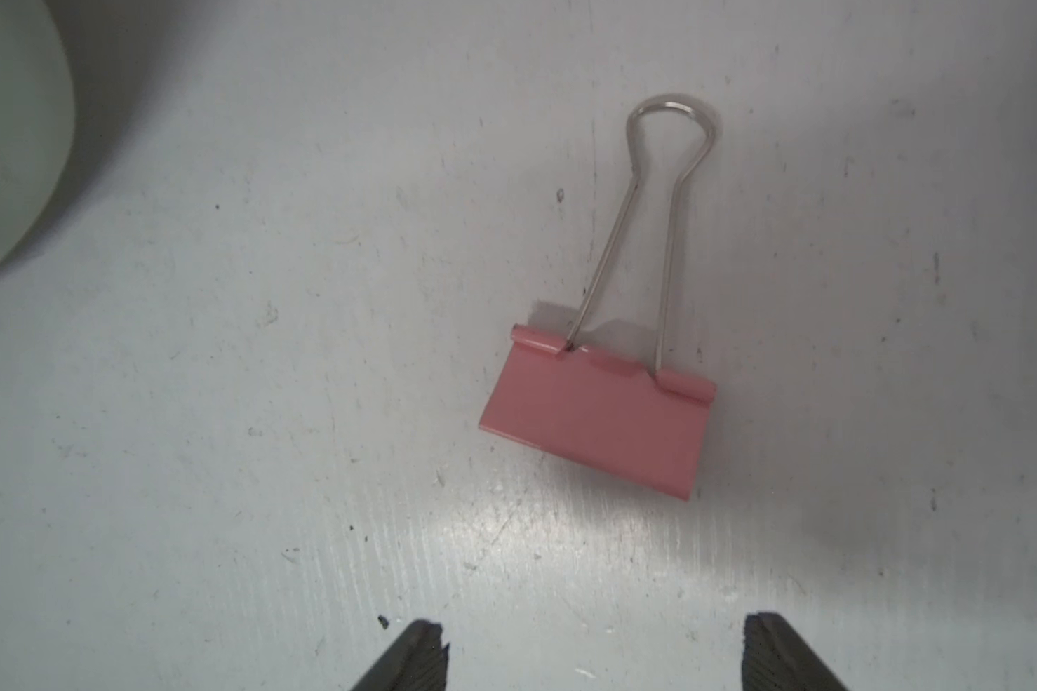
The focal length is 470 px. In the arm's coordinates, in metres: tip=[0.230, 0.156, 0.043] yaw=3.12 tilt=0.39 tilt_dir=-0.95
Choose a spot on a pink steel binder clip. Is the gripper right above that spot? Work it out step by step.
Pink steel binder clip: at (578, 403)
Going straight down, the gripper lands at: (597, 542)
Offset right in the picture: about -0.004 m
Offset up in the picture: about 0.039 m
Picture right, in the arm's axes = (cos(yaw), sin(yaw)) = (cos(3.12), sin(3.12)) = (-1.000, 0.022)
Picture up, in the arm's axes = (-sin(yaw), cos(yaw)) = (-0.022, -1.000)
Move = offset right * picture right + offset up * picture up = -0.004 * (-1.000, 0.022) + 0.039 * (-0.022, -1.000) = (0.003, -0.039) m
Goal = tip + move = (0.230, 0.156) + (0.003, -0.039) = (0.233, 0.117) m
Distance to move = sqrt(0.003^2 + (-0.039)^2) = 0.039 m
Lined up (within 0.02 m)? 0.039 >= 0.02, so no
